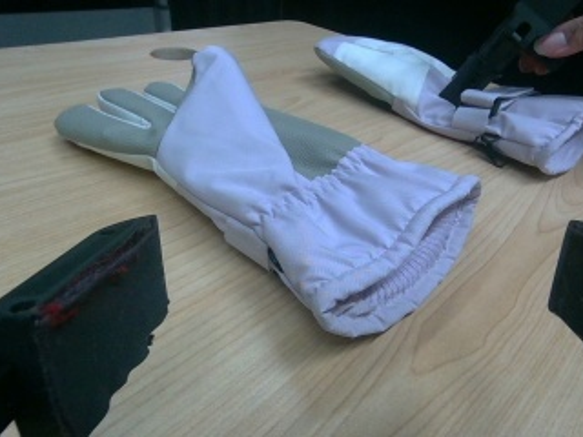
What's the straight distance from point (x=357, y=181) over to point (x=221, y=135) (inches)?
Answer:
2.8
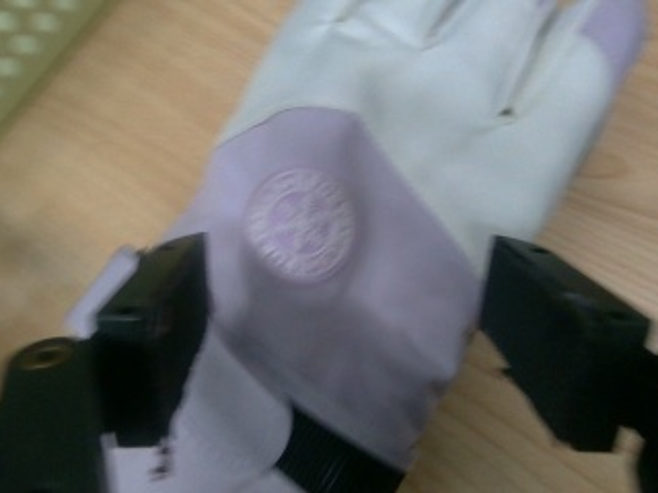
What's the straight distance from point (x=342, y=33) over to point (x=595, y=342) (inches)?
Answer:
4.1
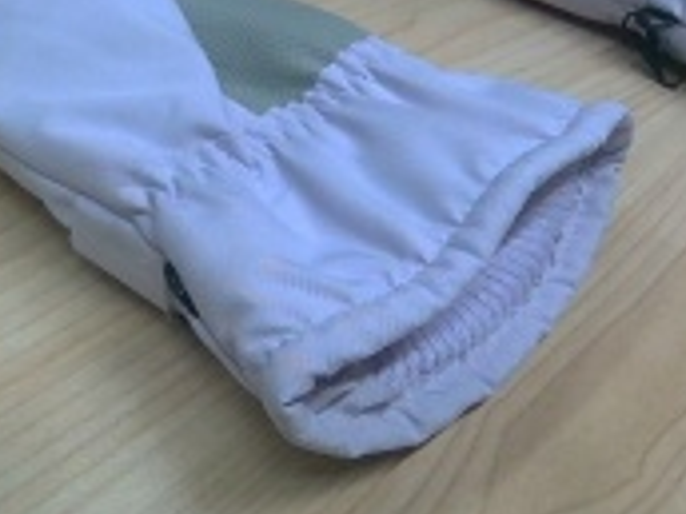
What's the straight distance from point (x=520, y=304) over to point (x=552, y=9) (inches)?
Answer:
7.0
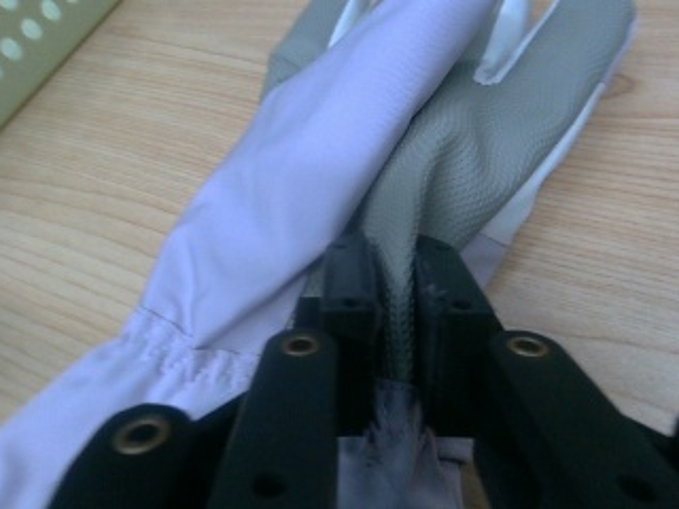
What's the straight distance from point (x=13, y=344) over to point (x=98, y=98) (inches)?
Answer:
4.8
